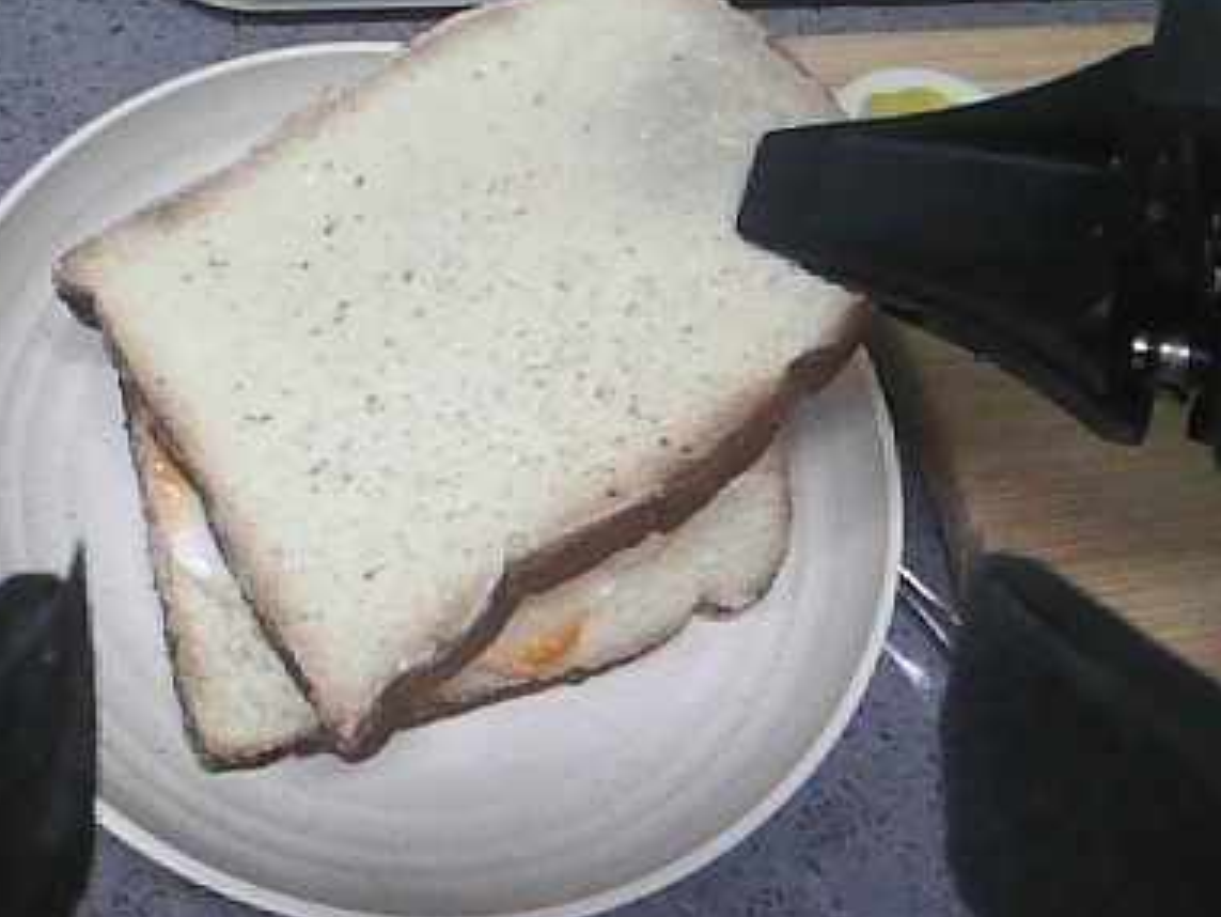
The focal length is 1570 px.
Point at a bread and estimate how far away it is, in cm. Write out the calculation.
Pixel: (459, 338)
Opposite edges: (205, 510), (742, 184)
Apparent size = √((742 − 205)² + (510 − 184)²) = 628 px
Actual size ≈ 11.7 cm
Distance = focal length × actual size ÷ apparent size = 1570 × 11.7 ÷ 628 = 29.2 cm
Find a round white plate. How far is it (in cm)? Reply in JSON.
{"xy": [546, 809], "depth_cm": 29.4}
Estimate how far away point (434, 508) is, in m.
0.28
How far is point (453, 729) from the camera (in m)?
0.30
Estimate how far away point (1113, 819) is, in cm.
8.8
